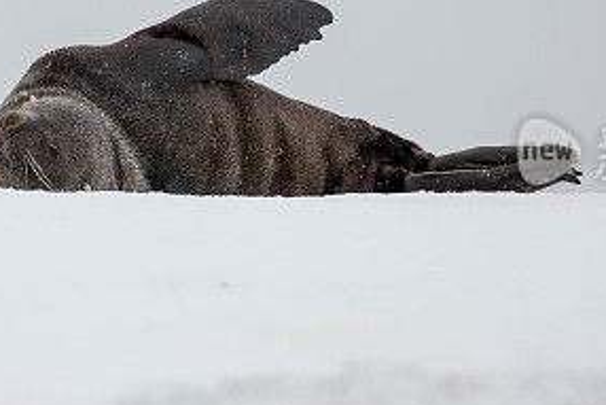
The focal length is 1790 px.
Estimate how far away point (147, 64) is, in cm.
420.4
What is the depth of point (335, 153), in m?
4.797
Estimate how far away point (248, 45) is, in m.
4.251
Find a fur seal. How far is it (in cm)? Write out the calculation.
Position in the image: (215, 121)
Edge pixels: (3, 104), (571, 151)
Size in pixels = √((571 - 3)² + (151 - 104)²) = 570 px
Physical size ≈ 135.0 cm
Distance = focal length · physical size / size in pixels = 1790 · 135.0 / 570 = 423.9 cm
